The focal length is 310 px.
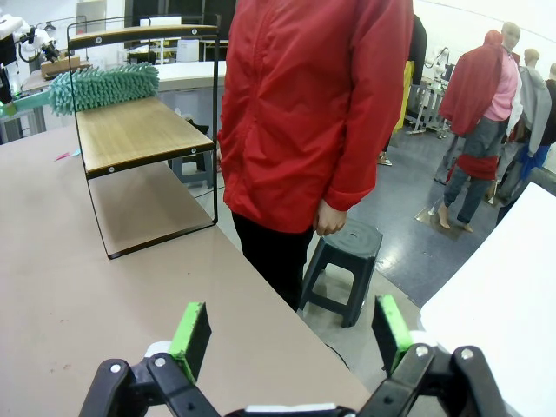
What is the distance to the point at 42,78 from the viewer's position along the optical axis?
1.676 metres

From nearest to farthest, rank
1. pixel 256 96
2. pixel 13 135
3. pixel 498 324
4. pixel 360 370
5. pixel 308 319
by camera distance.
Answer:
pixel 498 324, pixel 256 96, pixel 360 370, pixel 308 319, pixel 13 135

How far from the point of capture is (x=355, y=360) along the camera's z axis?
123.3cm

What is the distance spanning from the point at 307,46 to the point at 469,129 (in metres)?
1.876

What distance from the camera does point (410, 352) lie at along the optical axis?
93 mm

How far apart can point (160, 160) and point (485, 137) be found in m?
2.144

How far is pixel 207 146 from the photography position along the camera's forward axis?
47.4 centimetres

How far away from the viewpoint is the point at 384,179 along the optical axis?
2765 millimetres

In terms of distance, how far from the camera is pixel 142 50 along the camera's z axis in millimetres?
3977

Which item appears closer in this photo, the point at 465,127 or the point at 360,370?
the point at 360,370

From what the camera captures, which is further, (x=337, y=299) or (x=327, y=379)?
(x=337, y=299)

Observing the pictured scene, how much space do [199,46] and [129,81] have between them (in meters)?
5.373

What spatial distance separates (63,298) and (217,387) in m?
0.270

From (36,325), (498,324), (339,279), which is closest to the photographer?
(36,325)

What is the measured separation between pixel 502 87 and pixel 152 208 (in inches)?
87.02

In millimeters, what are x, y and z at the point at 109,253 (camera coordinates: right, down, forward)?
(-287, 62, 475)

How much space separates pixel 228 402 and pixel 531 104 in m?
3.160

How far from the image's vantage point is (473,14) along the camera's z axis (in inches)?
155.47

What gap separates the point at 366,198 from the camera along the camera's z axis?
2.443 metres

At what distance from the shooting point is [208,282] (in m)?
0.456

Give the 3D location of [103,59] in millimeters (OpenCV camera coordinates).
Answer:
(-3048, -2753, 4381)

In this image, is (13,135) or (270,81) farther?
(13,135)

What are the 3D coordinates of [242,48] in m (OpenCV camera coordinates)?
(-0.075, -0.359, 0.596)
